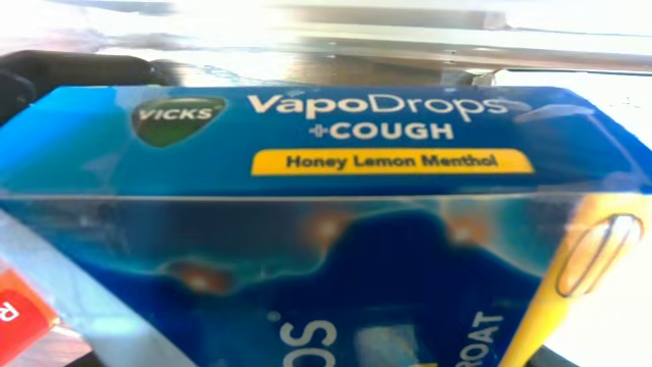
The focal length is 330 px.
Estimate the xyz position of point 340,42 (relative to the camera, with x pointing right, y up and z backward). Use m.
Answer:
(0.008, 0.061, -0.143)

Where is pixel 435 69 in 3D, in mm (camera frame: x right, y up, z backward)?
(48, 48, -140)

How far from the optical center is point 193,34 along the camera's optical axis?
0.155 metres

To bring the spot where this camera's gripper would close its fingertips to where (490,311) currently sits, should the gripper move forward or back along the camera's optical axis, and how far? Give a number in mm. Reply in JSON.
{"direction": "back", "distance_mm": 44}

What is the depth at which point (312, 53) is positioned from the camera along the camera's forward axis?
14.7cm

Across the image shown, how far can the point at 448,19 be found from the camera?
0.131 meters

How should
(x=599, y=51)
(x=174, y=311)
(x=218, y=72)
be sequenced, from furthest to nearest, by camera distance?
(x=218, y=72), (x=599, y=51), (x=174, y=311)

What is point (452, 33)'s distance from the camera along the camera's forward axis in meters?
0.133

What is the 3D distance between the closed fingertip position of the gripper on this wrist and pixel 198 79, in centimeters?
12.5

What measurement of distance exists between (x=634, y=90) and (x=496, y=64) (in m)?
0.050

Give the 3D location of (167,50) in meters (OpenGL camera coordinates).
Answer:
(-0.076, 0.064, -0.160)

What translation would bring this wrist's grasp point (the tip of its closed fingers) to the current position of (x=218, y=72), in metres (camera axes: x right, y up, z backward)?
(-0.050, 0.087, -0.064)

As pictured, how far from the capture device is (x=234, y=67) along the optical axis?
0.156 m

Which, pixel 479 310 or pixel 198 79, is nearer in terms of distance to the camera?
pixel 479 310

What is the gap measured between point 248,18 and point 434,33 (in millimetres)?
81

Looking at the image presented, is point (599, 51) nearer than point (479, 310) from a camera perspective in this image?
No

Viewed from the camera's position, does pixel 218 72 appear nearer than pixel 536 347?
No

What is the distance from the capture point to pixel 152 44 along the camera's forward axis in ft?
0.528

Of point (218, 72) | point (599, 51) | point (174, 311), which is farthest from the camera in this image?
point (218, 72)

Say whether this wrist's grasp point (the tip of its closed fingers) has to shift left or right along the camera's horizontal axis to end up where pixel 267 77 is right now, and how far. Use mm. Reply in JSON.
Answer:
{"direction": "left", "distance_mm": 26}

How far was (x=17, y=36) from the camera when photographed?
0.177m

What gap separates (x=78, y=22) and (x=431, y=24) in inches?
6.80

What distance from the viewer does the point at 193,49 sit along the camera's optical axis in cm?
15.8

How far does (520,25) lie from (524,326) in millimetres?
120

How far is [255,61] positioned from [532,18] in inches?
4.53

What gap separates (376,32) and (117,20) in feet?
0.417

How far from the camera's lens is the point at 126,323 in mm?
51
